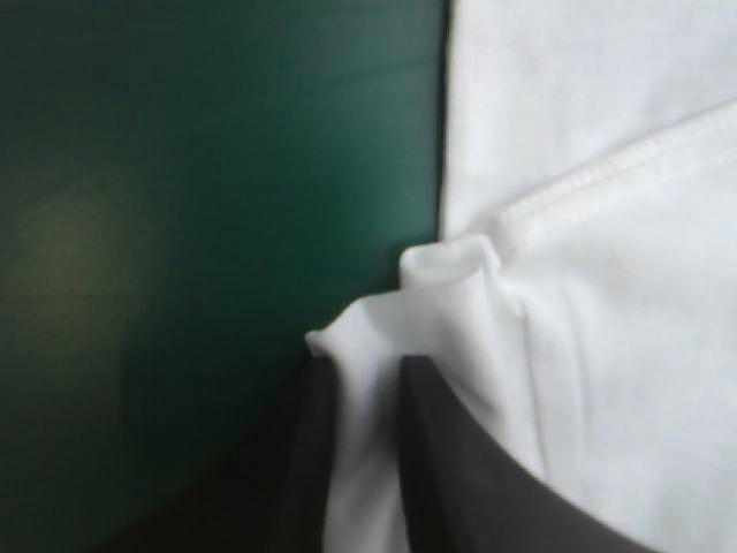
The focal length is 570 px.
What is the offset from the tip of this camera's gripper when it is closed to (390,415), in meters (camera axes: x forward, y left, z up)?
(0.006, -0.004, -0.005)

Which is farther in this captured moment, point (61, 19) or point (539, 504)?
point (61, 19)

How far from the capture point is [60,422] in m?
0.121

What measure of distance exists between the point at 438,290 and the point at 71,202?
7.6cm

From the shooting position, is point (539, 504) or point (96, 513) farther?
point (96, 513)

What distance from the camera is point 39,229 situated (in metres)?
0.114

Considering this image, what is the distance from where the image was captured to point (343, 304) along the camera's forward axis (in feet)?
0.396

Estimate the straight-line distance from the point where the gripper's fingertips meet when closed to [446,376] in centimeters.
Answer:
1.8

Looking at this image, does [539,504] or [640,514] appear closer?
[539,504]

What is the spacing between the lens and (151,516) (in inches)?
2.57

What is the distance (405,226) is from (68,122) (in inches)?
2.72

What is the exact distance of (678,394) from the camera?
131 mm

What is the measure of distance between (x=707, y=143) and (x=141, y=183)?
116 millimetres

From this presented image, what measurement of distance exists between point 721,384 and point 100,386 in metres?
0.136

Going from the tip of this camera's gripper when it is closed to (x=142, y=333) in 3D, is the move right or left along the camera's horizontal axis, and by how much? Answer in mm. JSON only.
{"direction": "left", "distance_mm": 48}

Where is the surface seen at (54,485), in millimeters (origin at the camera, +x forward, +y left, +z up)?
(123, 66, -51)

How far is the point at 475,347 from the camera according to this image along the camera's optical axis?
12.1cm

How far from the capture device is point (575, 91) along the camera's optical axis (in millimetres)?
117

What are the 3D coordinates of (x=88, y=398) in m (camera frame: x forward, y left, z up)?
(0.120, 0.058, -0.031)

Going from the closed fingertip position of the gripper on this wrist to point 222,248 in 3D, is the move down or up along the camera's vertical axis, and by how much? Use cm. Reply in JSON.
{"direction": "up", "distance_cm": 3.2}

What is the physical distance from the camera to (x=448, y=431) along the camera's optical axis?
8.7 cm

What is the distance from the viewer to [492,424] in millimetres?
126

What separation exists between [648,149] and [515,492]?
0.268ft

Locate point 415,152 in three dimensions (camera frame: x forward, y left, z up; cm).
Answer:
(11.7, -1.1, 2.0)

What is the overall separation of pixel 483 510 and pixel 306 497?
0.026 metres
